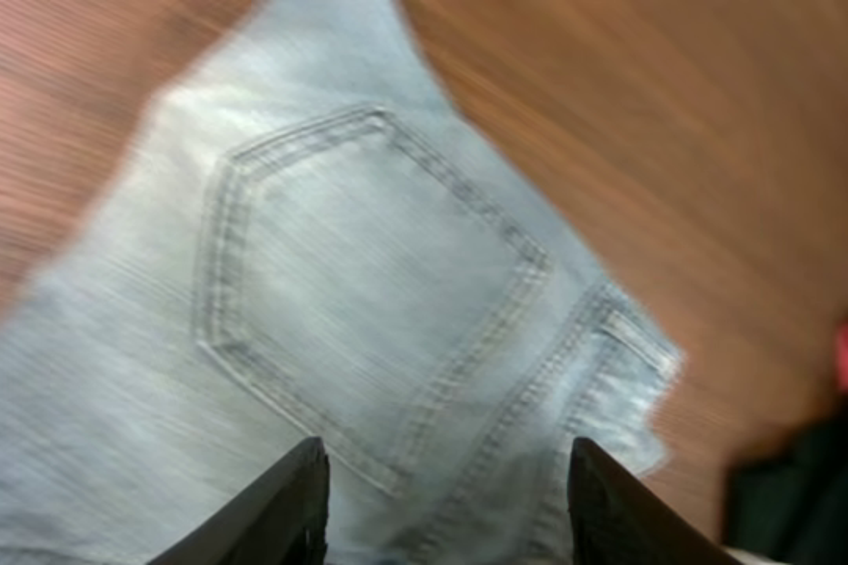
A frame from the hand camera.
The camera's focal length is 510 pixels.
Question: Relative to the gripper, how far over to the left or right is the jeans at (324,281) in centimeters? No need to be exact. Write numbers in words.
Answer: Left: six centimetres

Question: Going 10 centimetres along the direction the fingers point: short of the jeans at (324,281) still? (yes/no)
Answer: Yes

